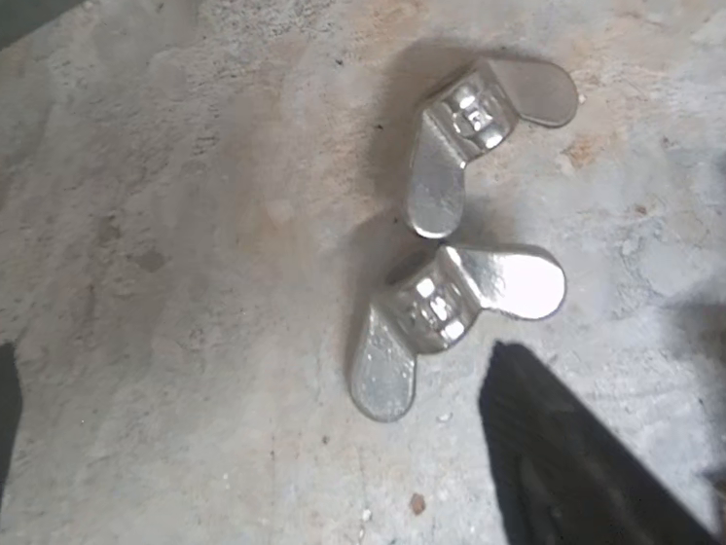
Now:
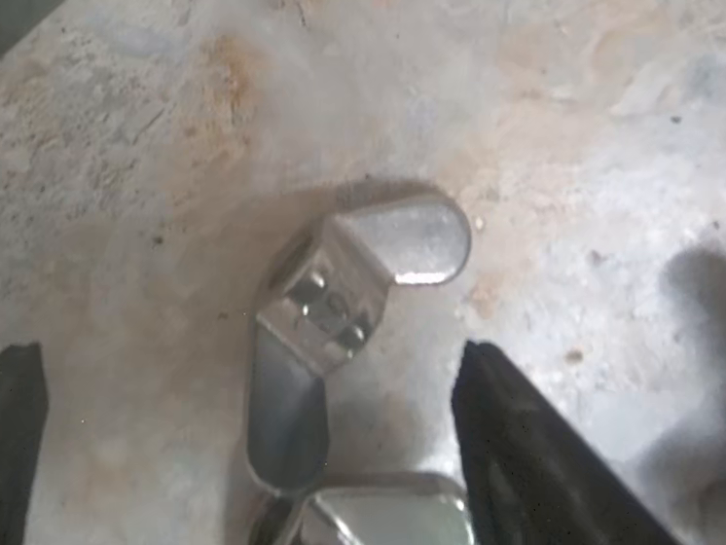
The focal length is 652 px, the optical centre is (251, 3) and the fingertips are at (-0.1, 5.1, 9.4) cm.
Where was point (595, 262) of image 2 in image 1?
[665, 144]
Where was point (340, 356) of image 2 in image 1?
[479, 151]
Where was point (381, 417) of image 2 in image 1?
[489, 223]
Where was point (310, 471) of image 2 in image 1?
[447, 229]
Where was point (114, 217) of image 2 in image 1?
[309, 39]
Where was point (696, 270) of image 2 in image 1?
out of view
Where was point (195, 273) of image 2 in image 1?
[363, 92]
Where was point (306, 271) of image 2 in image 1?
[460, 85]
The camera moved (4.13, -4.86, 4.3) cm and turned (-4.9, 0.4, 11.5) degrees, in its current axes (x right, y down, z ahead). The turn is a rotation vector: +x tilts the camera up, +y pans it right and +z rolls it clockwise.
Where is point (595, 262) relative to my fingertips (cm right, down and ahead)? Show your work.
Same point in image 1: (665, 144)
Lens distortion: small
Without the rotation = (665, 144) rotated by (4.9, -0.4, -11.5) degrees = (669, 3)
Parallax in y = 3 - 262 = -259 px
Pixels from centre = 3 - 3 = 0 px
Depth = (focal length · move down - pixels from centre · move ahead) / parallax = (652 · (-4.86) - 0 · 4.3) / (-259) = (-3168.72 - 0) / (-259) = -3168.72 / (-259) = 12.2 cm
Right of the camera ≈ 6.5 cm
Down from the camera ≈ 4.5 cm
From the fingertips = (right, down, depth) - fingertips = (6.5, 4.5, 12.2) - (-0.1, 5.1, 9.4) = (6.6, -0.6, 2.8) cm
Between the fingers? no
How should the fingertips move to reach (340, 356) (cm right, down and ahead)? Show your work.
Same point in image 1: (479, 151)
Lens distortion: small
Without the rotation = (479, 151) rotated by (4.9, -0.4, -11.5) degrees = (490, 47)
Parallax in y = 47 - 356 = -309 px
Pixels from centre = 47 - 3 = 44 px
Depth = (focal length · move down - pixels from centre · move ahead) / parallax = (652 · (-4.86) - 44 · 4.3) / (-309) = (-3168.72 - 189.2) / (-309) = -3357.92 / (-309) = 10.9 cm
Right of the camera ≈ 1.5 cm
Down from the camera ≈ 5.5 cm
From the fingertips = (right, down, depth) - fingertips = (1.5, 5.5, 10.9) - (-0.1, 5.1, 9.4) = (1.6, 0.4, 1.5) cm
Between the fingers? maybe
